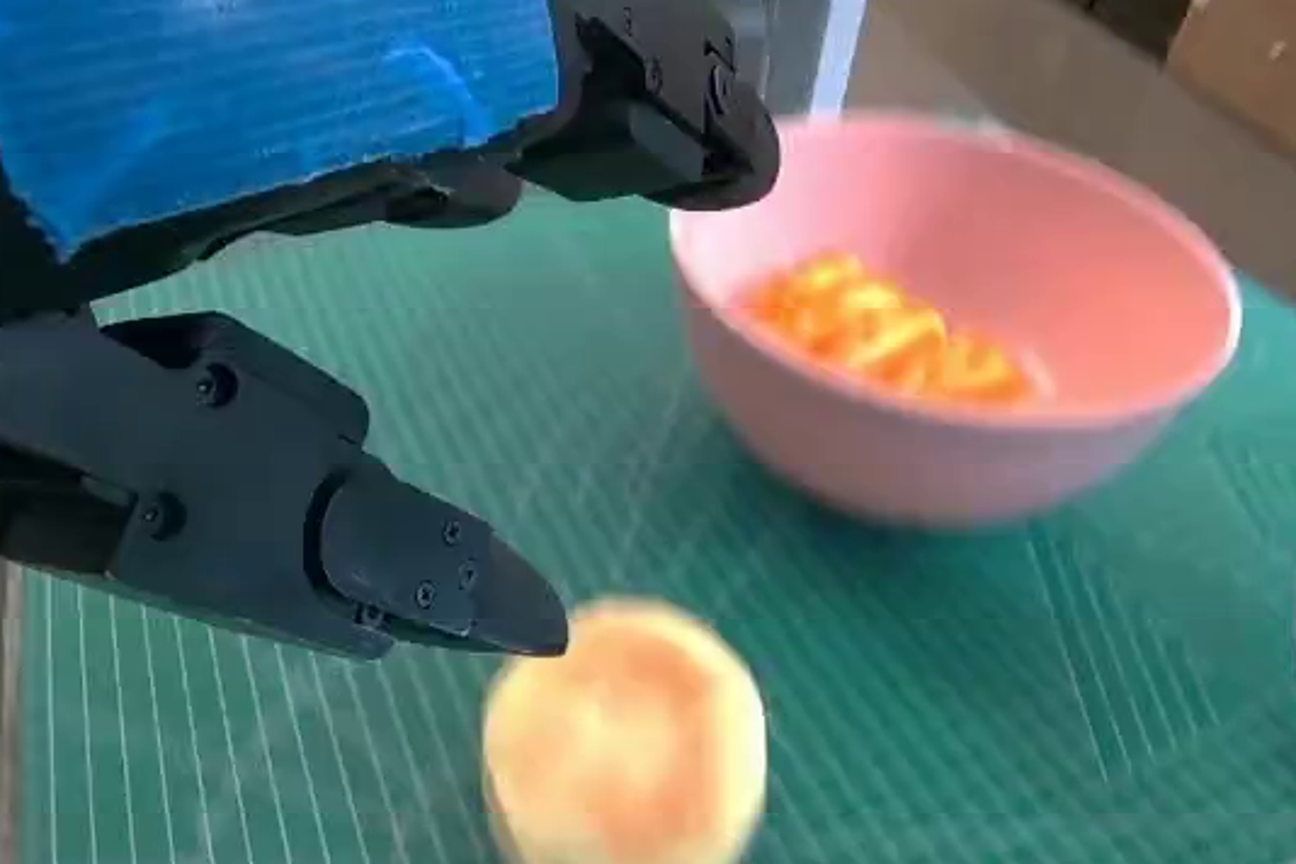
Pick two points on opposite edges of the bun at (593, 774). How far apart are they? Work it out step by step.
True span ≈ 6.9 cm
Endpoints: (481, 774), (768, 774)
Span in pixels = 768 − 481 = 287 px
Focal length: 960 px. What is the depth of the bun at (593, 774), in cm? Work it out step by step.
Depth = focal length × true span / span in pixels = 960 × 6.9 / 287 = 23.1 cm
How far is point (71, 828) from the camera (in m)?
0.257
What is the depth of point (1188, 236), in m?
0.335
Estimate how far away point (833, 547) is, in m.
0.349
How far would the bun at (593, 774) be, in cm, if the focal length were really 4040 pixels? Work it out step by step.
Depth = focal length × true span / span in pixels = 4040 × 6.9 / 287 = 97.1 cm
